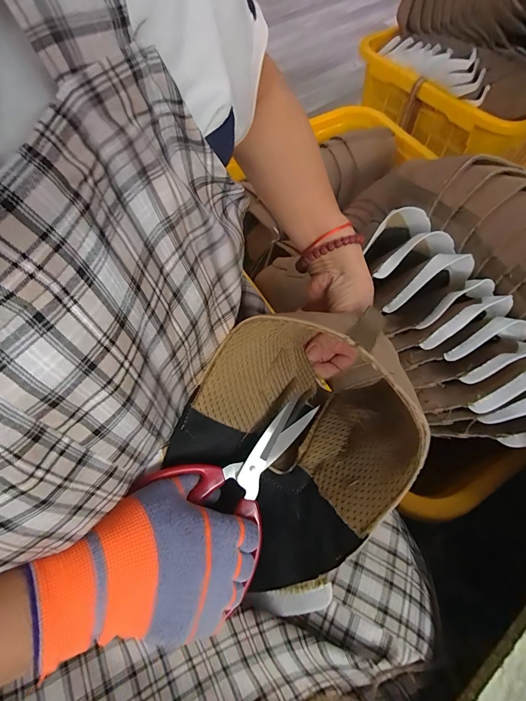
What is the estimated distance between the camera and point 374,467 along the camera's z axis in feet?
0.845

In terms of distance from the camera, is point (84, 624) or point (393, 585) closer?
point (84, 624)

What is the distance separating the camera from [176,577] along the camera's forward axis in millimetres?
214

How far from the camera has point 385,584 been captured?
0.871ft

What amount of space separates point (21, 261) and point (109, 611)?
200 mm

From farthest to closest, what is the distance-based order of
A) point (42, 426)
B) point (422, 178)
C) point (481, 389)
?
point (422, 178) > point (481, 389) > point (42, 426)

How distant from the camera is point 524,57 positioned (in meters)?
0.842

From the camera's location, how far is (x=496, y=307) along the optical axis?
1.477 feet

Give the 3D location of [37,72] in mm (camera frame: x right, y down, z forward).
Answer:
(-82, -100, 124)

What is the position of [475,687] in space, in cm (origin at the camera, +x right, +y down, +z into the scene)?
(14.1, 22.4, 22.9)

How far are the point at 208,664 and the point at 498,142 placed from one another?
3.612 feet

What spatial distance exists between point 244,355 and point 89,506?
0.482 ft

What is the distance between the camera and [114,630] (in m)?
0.199

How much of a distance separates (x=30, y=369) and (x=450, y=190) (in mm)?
537

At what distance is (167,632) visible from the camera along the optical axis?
206 mm

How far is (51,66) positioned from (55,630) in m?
0.250

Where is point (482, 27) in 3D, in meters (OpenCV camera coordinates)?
(0.522, -0.767, 0.820)

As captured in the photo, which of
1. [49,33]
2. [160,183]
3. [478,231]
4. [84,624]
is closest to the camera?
[49,33]

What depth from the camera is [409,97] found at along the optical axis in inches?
36.04

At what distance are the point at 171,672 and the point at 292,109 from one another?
489mm

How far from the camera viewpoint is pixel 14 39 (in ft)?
0.390

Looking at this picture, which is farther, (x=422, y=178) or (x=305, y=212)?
(x=422, y=178)
